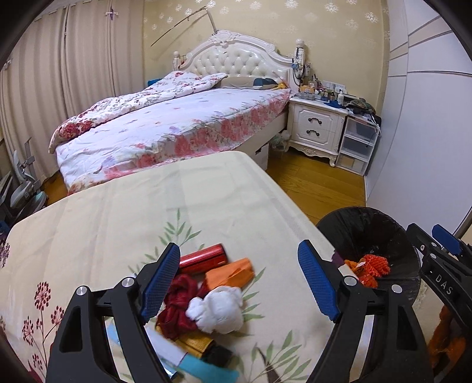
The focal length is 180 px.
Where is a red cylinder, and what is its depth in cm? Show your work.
Pixel: (203, 257)
Edges: (198, 250), (206, 272)
Size in pixels = √((206 − 198)² + (272 − 250)²) = 23 px
True size ≈ 2.4 cm
Distance from the camera = focal length × true size / size in pixels = 180 × 2.4 / 23 = 18.8 cm
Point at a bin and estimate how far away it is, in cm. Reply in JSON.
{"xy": [354, 227], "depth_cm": 34.5}
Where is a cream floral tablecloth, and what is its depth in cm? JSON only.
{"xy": [124, 224], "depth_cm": 23.6}
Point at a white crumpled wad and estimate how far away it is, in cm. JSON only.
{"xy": [218, 309], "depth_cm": 12.1}
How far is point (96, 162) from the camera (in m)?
0.414
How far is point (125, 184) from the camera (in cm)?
31.1
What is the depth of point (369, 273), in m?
0.290
